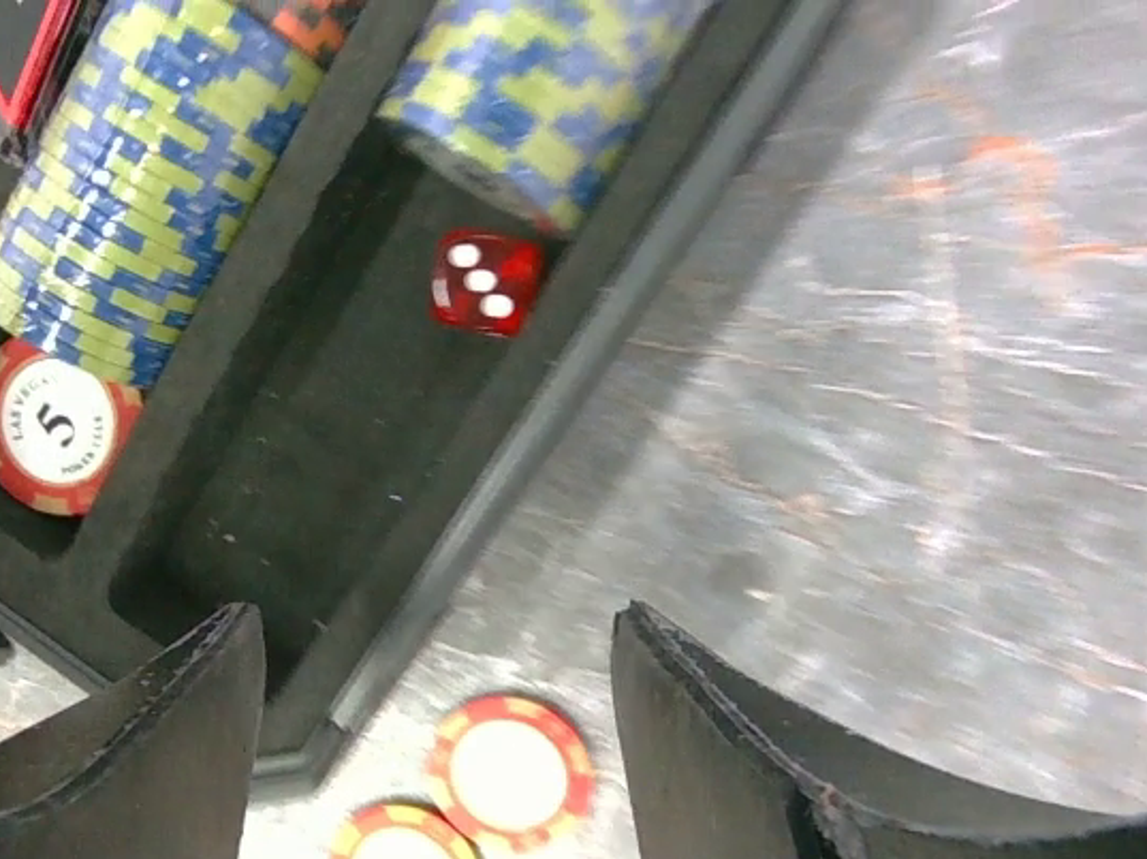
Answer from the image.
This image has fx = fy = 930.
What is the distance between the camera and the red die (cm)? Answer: 16.6 cm
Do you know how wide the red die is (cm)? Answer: 1.9 cm
